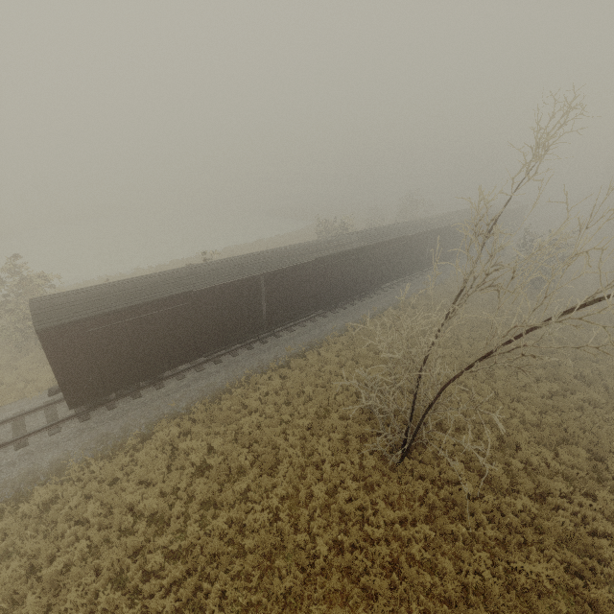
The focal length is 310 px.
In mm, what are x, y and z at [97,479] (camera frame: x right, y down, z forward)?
(-7559, 6210, 11070)

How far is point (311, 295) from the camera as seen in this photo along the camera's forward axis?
63.4 ft

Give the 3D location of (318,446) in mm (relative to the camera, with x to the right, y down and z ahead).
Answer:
(462, 5851, 12867)

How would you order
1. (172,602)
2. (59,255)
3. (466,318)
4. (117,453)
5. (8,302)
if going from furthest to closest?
(59,255) → (466,318) → (8,302) → (117,453) → (172,602)

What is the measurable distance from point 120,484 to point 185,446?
92.3 inches

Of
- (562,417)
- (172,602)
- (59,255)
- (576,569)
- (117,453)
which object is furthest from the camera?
(59,255)

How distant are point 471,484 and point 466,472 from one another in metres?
1.07

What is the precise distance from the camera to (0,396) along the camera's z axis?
14.8 metres

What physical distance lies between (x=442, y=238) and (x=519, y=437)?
67.1 ft

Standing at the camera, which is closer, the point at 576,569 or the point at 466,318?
the point at 576,569

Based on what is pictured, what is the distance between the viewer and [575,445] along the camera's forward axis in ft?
42.3

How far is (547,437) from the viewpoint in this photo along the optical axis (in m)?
12.8

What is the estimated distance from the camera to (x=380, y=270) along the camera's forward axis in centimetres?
2362

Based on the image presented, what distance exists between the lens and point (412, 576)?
8562 millimetres

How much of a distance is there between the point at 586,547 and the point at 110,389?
693 inches

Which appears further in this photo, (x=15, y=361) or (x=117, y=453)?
(x=15, y=361)

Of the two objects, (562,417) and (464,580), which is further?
(562,417)

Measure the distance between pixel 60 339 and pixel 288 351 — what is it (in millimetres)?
10699

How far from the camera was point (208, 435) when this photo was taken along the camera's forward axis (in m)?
13.4

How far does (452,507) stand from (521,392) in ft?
25.8

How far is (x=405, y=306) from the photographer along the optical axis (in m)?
24.3

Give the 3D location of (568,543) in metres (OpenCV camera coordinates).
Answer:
(8.20, 7.41, 9.62)

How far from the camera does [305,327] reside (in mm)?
20547
